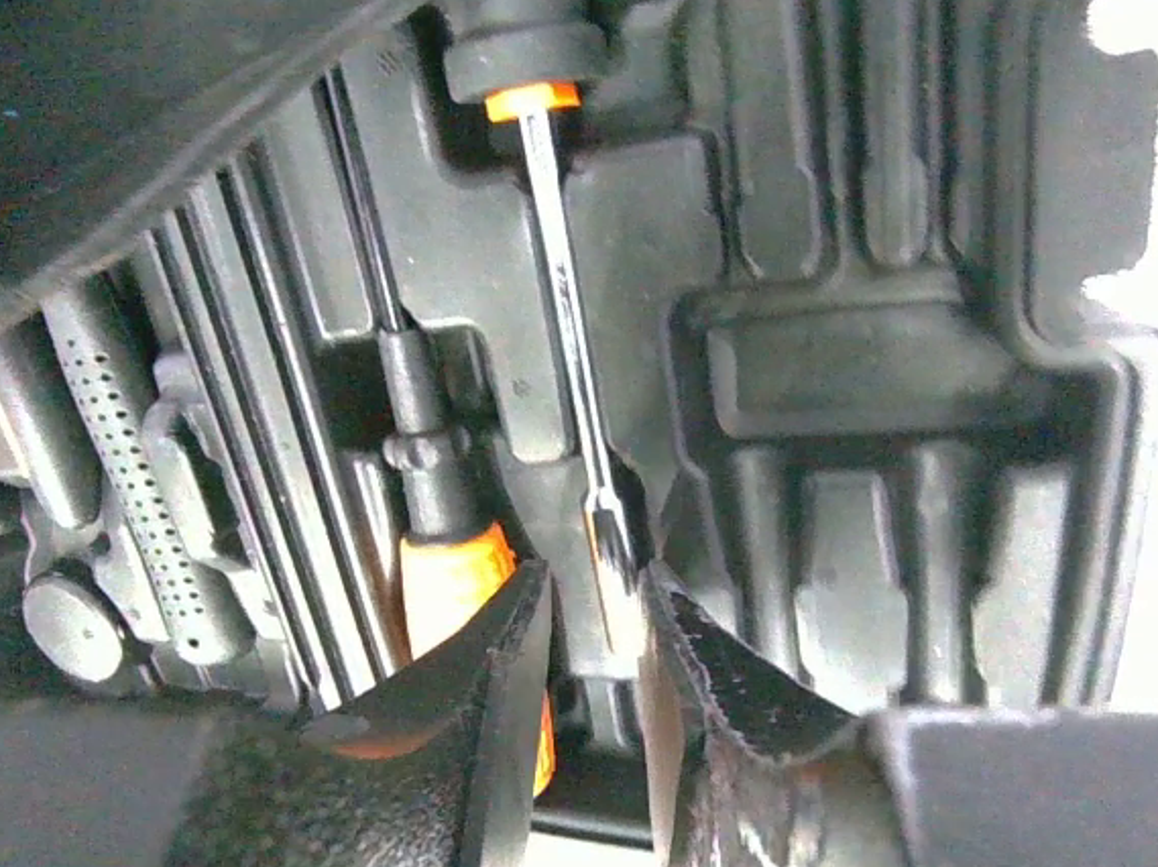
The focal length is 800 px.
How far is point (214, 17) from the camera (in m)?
0.085
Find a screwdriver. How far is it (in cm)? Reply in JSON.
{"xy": [615, 556], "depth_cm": 15.7}
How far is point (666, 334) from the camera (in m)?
0.137
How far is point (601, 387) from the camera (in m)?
0.144
